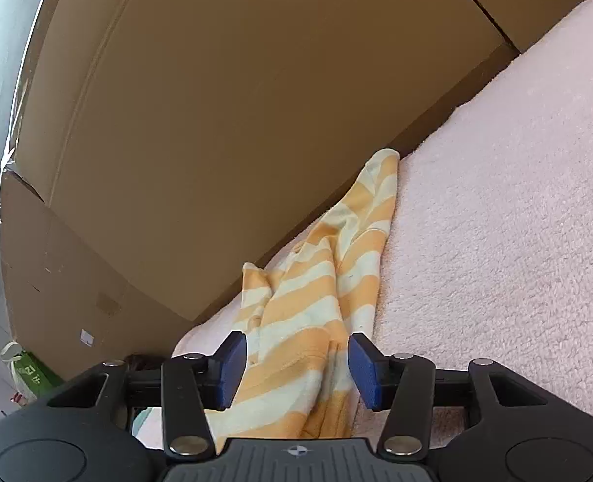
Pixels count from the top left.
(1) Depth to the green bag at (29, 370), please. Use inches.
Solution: 40.9 in.
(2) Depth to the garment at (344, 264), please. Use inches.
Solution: 10.2 in.
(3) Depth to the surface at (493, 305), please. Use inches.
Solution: 5.1 in.
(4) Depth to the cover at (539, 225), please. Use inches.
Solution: 5.2 in.
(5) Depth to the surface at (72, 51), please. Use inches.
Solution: 14.4 in.
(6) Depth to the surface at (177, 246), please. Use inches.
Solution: 20.3 in.
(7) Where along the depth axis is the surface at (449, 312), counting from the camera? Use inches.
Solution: 5.9 in.
